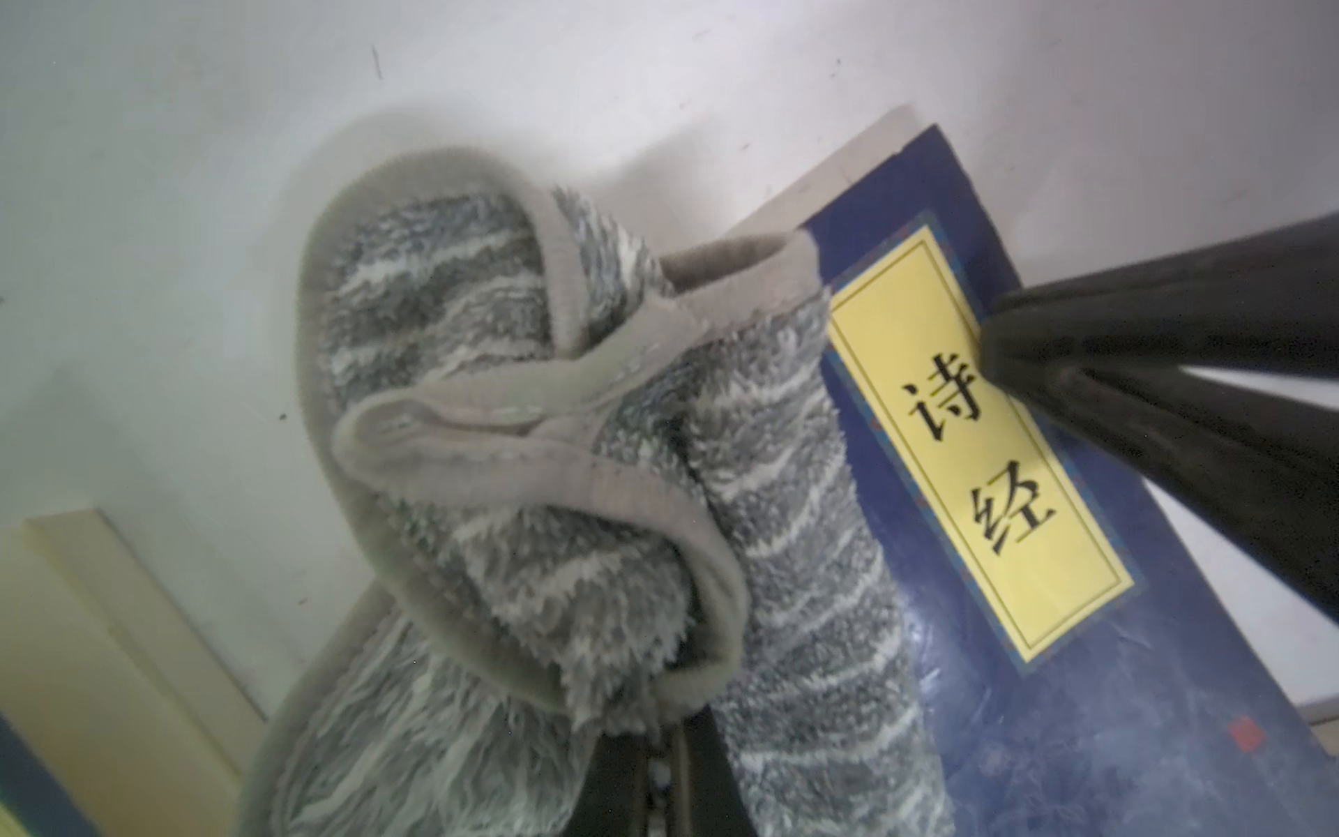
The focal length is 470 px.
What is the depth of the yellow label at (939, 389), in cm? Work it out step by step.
Real span ≈ 9.7 cm
Edge pixels: (865, 260), (1075, 627)
Span in pixels = √((1075 - 865)² + (627 - 260)²) = 423 px
Distance from the camera = focal length × real span / span in pixels = 470 × 9.7 / 423 = 10.8 cm
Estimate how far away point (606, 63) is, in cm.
9.0
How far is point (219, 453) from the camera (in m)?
0.090
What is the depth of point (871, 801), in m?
0.093
